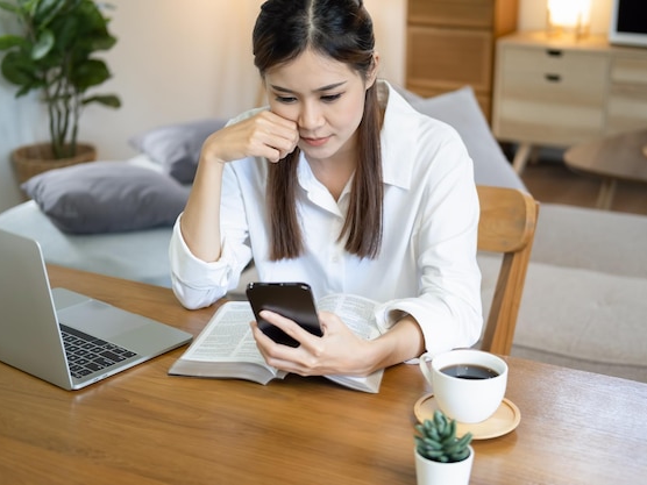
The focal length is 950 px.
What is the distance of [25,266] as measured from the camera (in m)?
1.25

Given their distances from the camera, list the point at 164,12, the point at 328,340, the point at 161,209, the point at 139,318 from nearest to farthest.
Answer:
1. the point at 328,340
2. the point at 139,318
3. the point at 161,209
4. the point at 164,12

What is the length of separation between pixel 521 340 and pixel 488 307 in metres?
0.15

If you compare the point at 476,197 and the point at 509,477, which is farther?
the point at 476,197

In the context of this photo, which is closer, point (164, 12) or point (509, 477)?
point (509, 477)

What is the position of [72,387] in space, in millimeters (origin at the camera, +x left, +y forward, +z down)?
(347, 1327, 202)

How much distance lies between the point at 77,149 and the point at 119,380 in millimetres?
2942

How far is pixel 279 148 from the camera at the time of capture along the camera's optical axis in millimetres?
1509

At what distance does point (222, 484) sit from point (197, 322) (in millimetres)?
488

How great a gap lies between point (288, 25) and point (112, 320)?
1.82 feet

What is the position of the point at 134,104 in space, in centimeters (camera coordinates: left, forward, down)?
(90, 453, -66)

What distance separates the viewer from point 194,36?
4672 mm

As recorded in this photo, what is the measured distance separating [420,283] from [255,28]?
0.48 meters

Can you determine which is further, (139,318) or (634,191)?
(634,191)

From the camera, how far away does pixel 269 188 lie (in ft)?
5.46

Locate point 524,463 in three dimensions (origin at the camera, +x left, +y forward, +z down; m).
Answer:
(-0.23, 1.10, 0.26)

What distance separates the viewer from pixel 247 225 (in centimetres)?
171

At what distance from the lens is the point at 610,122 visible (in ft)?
15.7

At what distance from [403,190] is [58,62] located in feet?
8.53

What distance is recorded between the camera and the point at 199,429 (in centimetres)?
121

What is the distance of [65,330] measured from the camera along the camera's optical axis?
1.52 metres

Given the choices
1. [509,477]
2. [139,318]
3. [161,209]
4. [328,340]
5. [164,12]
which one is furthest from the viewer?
[164,12]

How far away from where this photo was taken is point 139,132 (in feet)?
15.0
